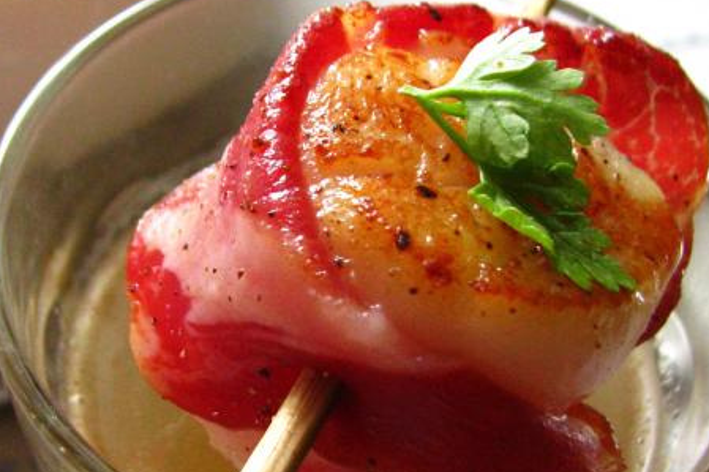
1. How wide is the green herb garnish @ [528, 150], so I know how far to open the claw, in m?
0.013 m.
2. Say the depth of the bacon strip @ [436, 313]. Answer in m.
0.148 m.
